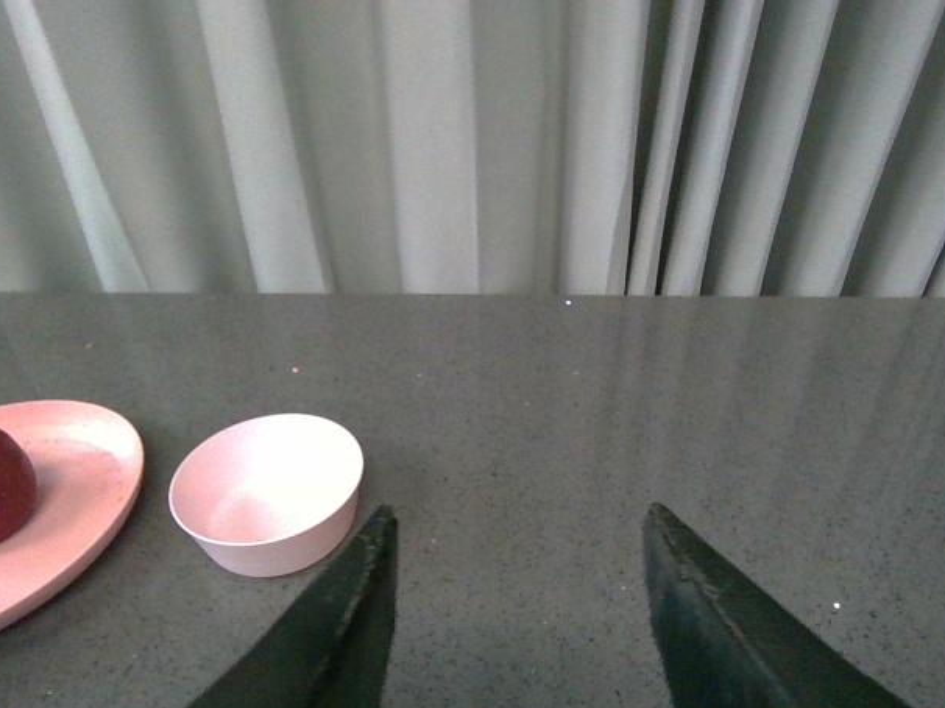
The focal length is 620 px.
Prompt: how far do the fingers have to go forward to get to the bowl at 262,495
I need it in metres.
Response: The gripper's remaining advance to be level with the bowl at 262,495 is 0.255 metres.

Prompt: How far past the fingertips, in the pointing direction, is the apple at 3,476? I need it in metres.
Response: Along the gripper's pointing direction, the apple at 3,476 lies ahead of the fingertips by 0.229 metres.

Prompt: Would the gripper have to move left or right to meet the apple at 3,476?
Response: The apple at 3,476 lies to the gripper's left.

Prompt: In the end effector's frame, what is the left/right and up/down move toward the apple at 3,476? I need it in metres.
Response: The sideways and vertical offset from the gripper's axis to the apple at 3,476 is 0.303 metres left and 0.176 metres down.

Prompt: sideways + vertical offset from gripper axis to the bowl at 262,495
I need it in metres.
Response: The sideways and vertical offset from the gripper's axis to the bowl at 262,495 is 0.152 metres left and 0.212 metres down.

